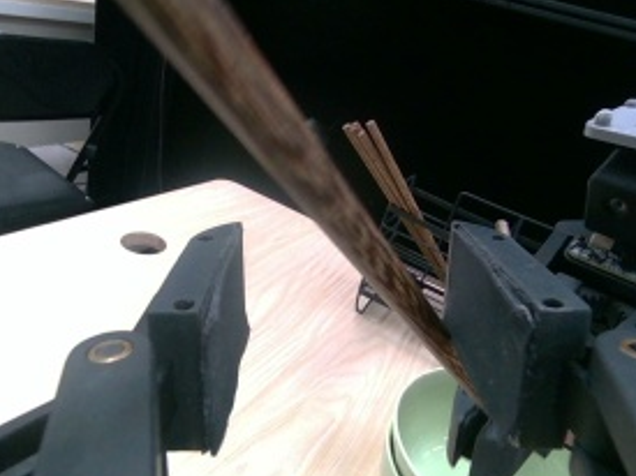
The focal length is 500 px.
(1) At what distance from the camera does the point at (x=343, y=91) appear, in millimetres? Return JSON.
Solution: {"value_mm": 1270}
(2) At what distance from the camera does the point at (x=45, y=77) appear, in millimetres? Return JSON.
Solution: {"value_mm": 884}
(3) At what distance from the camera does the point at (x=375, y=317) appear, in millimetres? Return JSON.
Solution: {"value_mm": 546}
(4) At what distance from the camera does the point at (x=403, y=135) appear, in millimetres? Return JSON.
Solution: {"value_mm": 1220}
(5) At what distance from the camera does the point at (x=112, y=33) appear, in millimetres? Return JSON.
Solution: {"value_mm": 1378}
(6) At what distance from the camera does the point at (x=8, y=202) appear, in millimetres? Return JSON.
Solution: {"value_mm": 975}
